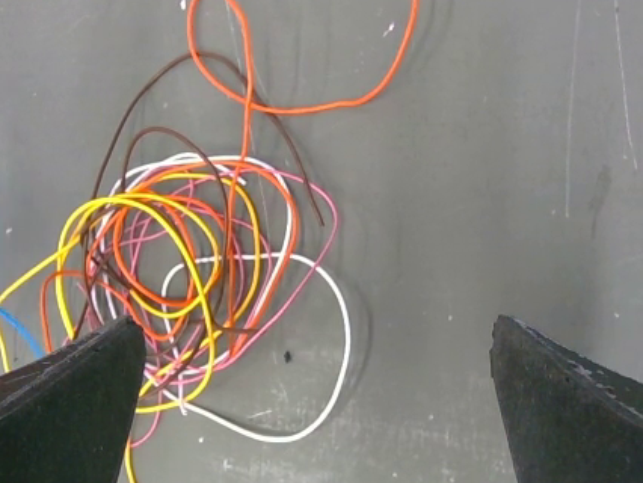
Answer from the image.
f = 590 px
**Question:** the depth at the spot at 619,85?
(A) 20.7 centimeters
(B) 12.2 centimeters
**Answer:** (A)

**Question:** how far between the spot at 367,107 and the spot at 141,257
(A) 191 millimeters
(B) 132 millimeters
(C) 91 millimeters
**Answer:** (B)

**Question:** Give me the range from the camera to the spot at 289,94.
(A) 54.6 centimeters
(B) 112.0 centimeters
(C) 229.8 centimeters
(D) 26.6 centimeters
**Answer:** (D)

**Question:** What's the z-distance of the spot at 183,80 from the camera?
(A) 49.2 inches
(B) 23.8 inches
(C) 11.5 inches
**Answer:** (C)

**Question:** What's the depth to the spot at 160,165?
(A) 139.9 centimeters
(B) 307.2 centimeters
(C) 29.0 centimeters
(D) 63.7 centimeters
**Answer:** (C)

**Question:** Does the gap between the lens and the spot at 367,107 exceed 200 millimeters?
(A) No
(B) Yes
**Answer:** (B)

